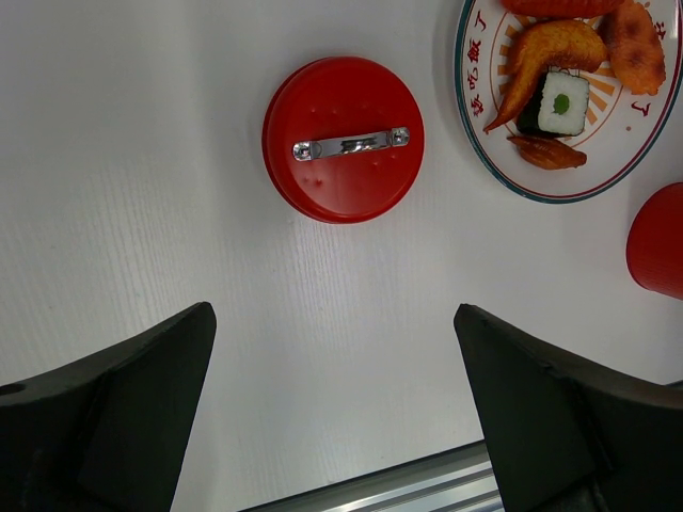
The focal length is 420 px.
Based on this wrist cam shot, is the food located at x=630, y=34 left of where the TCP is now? no
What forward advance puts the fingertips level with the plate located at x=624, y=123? 22.0 cm
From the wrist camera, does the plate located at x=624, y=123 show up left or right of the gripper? right
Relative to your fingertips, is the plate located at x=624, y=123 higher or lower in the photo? higher
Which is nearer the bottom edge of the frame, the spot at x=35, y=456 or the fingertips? the spot at x=35, y=456
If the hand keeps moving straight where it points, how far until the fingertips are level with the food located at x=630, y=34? 23.9 cm
